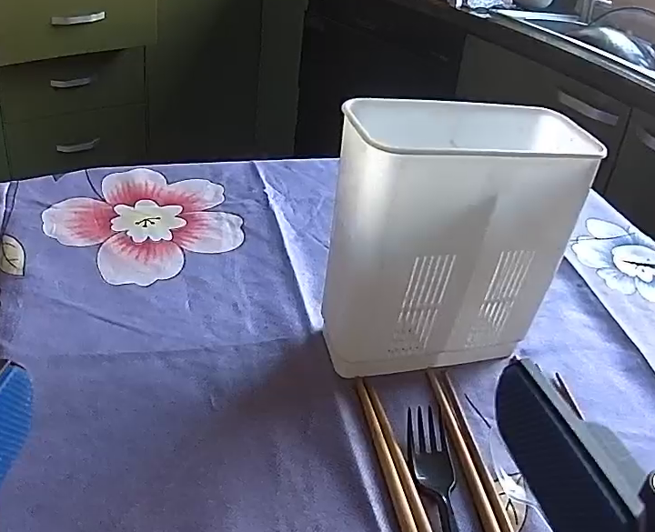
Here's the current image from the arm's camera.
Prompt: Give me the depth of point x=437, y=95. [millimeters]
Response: 1175 mm.

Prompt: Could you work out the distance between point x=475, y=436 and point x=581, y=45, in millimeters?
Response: 870 mm.

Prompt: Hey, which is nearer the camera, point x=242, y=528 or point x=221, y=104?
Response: Point x=242, y=528.

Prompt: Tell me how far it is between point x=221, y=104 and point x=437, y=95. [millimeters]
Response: 897 mm.

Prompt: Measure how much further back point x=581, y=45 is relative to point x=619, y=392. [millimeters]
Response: 558 mm.

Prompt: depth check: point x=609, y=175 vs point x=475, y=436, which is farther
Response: Point x=609, y=175.

